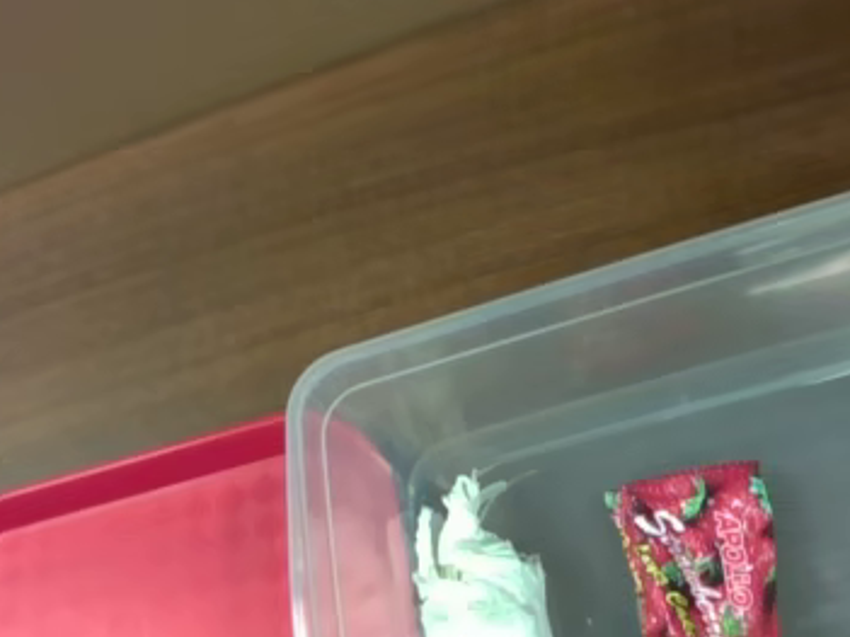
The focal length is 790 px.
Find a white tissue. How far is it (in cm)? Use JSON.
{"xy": [480, 580], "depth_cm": 27.5}
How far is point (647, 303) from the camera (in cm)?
23.5
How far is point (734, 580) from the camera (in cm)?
27.4
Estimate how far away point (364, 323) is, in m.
0.372
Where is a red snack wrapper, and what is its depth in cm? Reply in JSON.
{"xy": [696, 517], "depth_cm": 28.2}
